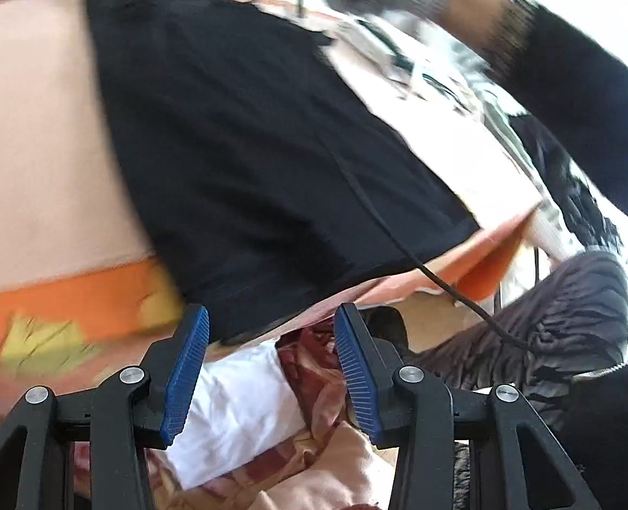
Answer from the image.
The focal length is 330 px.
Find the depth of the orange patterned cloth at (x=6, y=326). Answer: approx. 0.114 m
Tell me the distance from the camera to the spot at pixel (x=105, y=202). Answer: approx. 0.176 m
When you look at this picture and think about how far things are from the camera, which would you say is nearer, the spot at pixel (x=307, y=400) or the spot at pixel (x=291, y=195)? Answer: the spot at pixel (x=291, y=195)
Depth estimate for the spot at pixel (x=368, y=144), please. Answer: approx. 0.332 m
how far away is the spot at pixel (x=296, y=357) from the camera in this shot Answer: approx. 0.566 m
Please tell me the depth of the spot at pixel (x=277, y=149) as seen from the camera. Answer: approx. 0.261 m
